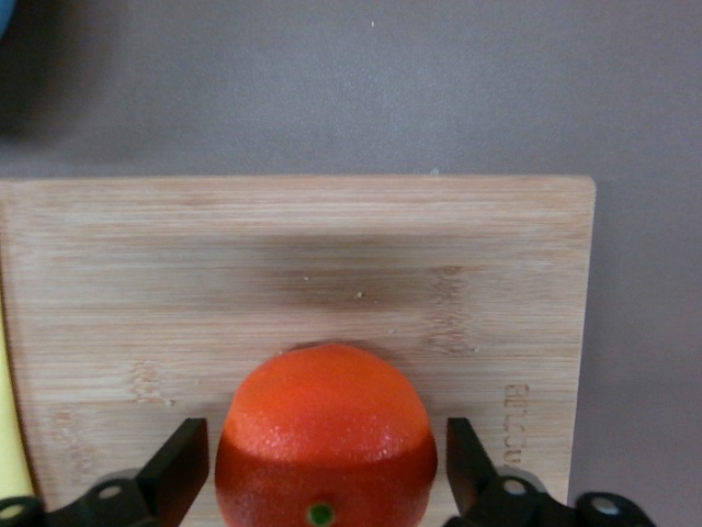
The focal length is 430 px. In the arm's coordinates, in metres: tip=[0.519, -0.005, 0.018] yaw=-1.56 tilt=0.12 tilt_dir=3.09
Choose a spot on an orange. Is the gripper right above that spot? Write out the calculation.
Orange: pixel (327, 444)
Where the gripper would land: (327, 428)
Gap right in the picture ≈ 0.003 m
Gap up in the picture ≈ 0.019 m (as if seen from straight overhead; perspective puts the point's pixel below the landing spot)
Picture right, in the arm's axes = (cos(yaw), sin(yaw)) = (cos(-1.56), sin(-1.56)) = (0.011, -1.000)
Picture up, in the arm's axes = (-sin(yaw), cos(yaw)) = (1.000, 0.011)
Move = gap right × picture right + gap up × picture up = 0.003 × (0.011, -1.000) + 0.019 × (1.000, 0.011) = (0.019, -0.003) m
Target = tip + move = (0.519, -0.005) + (0.019, -0.003) = (0.538, -0.008) m
Length of the move = √(0.019² + (-0.003)²) = 0.019 m
Lined up (within 0.02 m)? 0.019 < 0.02, so yes
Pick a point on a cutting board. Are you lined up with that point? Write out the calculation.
Cutting board: pixel (151, 288)
Where the gripper would land: (327, 428)
Gap right in the picture ≈ -0.068 m
Gap up in the picture ≈ 0.054 m
Picture right, in the arm's axes = (cos(yaw), sin(yaw)) = (cos(-1.56), sin(-1.56)) = (0.011, -1.000)
Picture up, in the arm's axes = (-sin(yaw), cos(yaw)) = (1.000, 0.011)
Move = gap right × picture right + gap up × picture up = -0.068 × (0.011, -1.000) + 0.054 × (1.000, 0.011) = (0.053, 0.069) m
Target = tip + move = (0.519, -0.005) + (0.053, 0.069) = (0.572, 0.064) m
Length of the move = √(0.053² + 0.069²) = 0.087 m
Lined up (within 0.02 m)? 0.087 ≥ 0.02, so no
